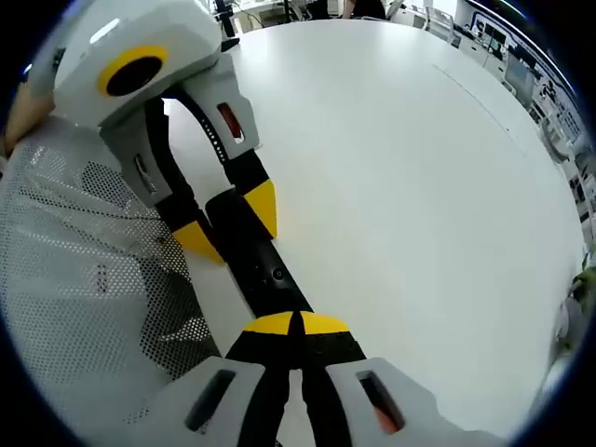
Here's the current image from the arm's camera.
Input: Which sits in front relative to the camera, point x=406, y=235 or point x=400, y=150?
1: point x=400, y=150
2: point x=406, y=235
Output: 2
Input: Looking at this photo, what's the depth of point x=386, y=82?
1: 0.63m
2: 0.38m
3: 0.13m
4: 0.23m
Output: 4
Input: Distance from camera: which is greater, point x=346, y=195 or point x=317, y=115?
1: point x=346, y=195
2: point x=317, y=115
Output: 2
Input: Distance, point x=412, y=184 to point x=346, y=195?
1: 0.07m
2: 0.04m
Output: 1
Input: What is the depth value of point x=429, y=150?
1: 0.09m
2: 0.18m
3: 0.02m
4: 0.05m
Output: 2
Input: How distant is point x=386, y=82 from point x=317, y=115?
1: 0.15m
2: 0.07m
3: 0.32m
Output: 1
Input: What depth would a depth sensor at the camera report for point x=412, y=184?
1: 0.16m
2: 0.24m
3: 0.36m
4: 0.11m
Output: 1
